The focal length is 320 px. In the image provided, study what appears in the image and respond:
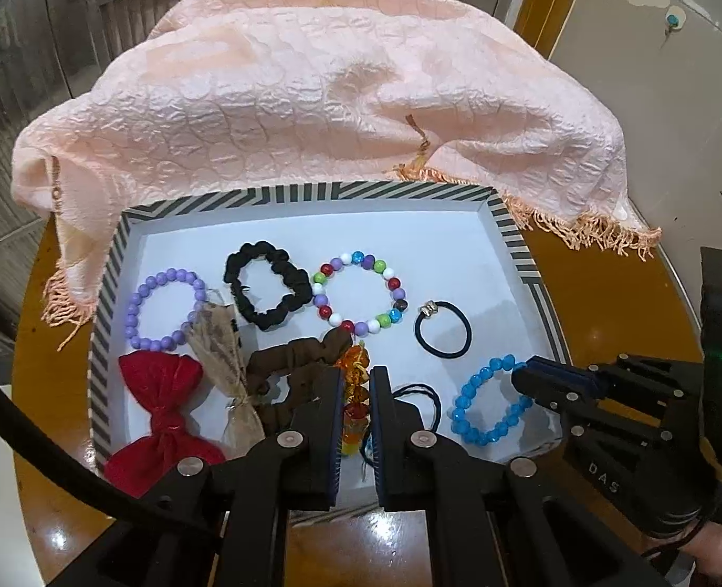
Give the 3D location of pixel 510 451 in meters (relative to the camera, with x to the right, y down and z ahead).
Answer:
(0.111, 0.117, 0.200)

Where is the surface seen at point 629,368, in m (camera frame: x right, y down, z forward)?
(0.172, 0.048, 0.149)

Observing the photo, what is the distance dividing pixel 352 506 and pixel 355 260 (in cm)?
17.4

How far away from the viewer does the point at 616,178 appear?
301mm

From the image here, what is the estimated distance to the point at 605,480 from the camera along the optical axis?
8.8 centimetres

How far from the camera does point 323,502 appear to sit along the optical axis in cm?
6.7

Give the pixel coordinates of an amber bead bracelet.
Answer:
[354,398]

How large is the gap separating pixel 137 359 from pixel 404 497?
0.19 meters

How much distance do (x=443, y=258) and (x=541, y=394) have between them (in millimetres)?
142

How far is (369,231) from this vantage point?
26.7cm

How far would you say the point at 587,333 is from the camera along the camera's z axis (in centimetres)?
26.2

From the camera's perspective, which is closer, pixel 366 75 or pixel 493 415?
pixel 493 415

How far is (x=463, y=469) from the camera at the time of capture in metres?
0.07

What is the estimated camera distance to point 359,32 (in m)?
0.28

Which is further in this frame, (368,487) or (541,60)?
(541,60)

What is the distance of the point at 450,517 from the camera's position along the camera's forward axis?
0.05 metres

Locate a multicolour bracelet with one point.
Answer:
[358, 293]

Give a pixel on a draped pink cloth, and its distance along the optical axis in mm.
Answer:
(316, 99), 221 mm

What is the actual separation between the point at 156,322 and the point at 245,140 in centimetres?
16.5

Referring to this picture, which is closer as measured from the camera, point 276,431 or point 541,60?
point 276,431
